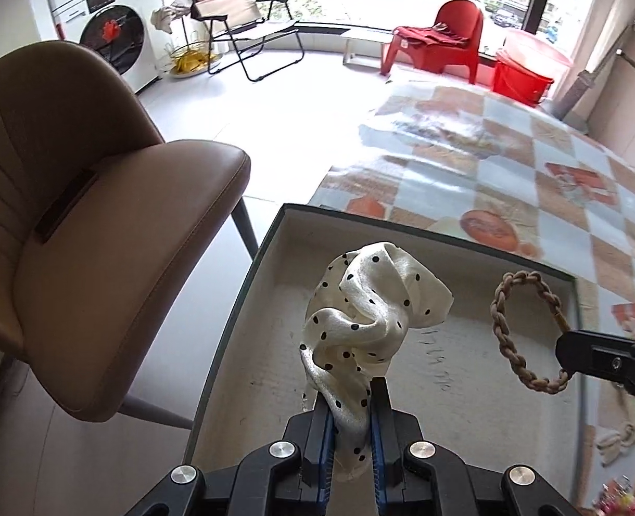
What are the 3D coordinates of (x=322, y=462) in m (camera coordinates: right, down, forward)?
(0.000, 0.051, 0.069)

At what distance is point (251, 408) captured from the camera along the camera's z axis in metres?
0.17

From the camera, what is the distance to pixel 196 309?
2.754 ft

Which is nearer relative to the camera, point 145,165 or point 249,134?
point 145,165

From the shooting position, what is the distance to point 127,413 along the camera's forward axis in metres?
0.39

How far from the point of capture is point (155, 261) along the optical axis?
0.39 meters

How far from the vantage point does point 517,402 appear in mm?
156

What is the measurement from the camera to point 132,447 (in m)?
0.63

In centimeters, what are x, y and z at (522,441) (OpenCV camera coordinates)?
(12.4, 10.9, 14.1)

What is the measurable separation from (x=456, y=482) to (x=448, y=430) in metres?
0.12

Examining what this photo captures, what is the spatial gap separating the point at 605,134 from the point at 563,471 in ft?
5.80

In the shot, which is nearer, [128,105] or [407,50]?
[128,105]

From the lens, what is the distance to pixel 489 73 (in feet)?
4.83

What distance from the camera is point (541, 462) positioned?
13.2cm

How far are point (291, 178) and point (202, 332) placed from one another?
0.60m

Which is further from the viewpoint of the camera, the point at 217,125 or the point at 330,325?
the point at 217,125

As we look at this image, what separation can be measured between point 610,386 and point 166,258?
495mm
